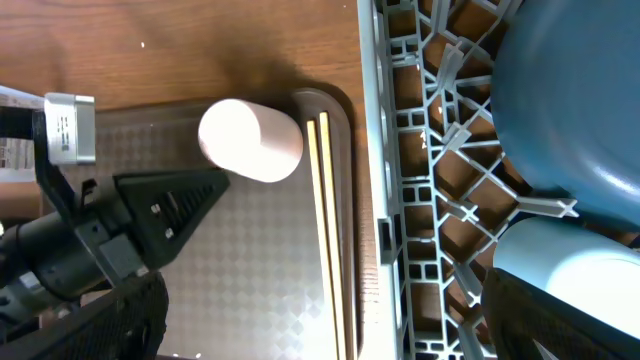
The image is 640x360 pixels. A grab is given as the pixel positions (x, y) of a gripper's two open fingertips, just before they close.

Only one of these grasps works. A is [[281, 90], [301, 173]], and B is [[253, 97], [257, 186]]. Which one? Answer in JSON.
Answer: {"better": "B", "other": "slips"}

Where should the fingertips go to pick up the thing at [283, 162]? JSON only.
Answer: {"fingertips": [[249, 97], [250, 187]]}

